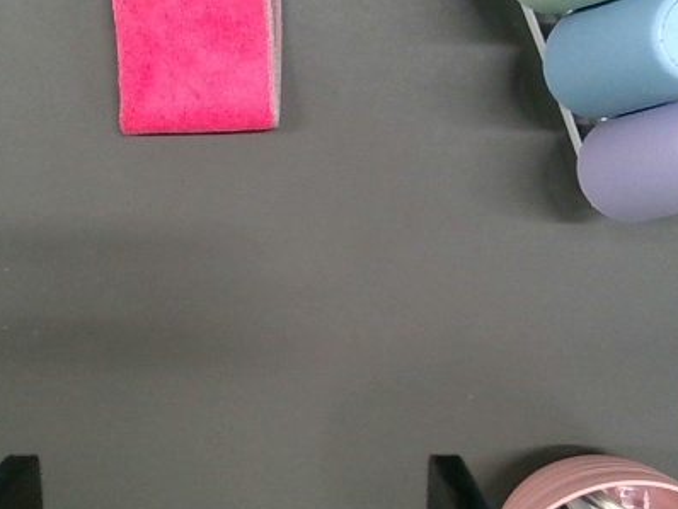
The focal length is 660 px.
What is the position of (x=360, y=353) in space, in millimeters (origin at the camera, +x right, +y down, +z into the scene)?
(17, 85, 573)

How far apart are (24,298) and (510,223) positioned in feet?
1.34

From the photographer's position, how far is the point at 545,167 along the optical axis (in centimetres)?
54.4

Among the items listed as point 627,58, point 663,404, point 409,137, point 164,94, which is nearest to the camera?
point 627,58

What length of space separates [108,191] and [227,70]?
0.454 feet

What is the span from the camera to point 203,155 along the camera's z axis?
1.690ft

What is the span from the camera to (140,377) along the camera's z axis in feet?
1.84

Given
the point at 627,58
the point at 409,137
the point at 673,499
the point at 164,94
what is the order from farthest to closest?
the point at 673,499 > the point at 409,137 > the point at 164,94 > the point at 627,58

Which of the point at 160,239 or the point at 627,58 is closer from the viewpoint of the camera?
the point at 627,58

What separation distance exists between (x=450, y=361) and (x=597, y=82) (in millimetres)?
263

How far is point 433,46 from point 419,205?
0.12 meters

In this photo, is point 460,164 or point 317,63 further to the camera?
point 460,164

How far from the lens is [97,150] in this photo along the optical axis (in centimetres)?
50.6

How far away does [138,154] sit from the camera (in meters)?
0.51

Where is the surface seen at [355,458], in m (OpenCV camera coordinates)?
(0.013, 0.184, 0.601)

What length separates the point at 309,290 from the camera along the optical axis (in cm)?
55.4

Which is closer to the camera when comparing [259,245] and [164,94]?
[164,94]

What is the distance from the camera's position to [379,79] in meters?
0.51

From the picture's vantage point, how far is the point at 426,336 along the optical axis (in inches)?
22.61

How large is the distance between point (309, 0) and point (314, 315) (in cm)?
25.2

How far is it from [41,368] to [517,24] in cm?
48.0

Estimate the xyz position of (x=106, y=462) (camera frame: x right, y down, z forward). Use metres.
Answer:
(-0.211, 0.189, 0.581)

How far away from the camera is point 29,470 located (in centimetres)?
14.3
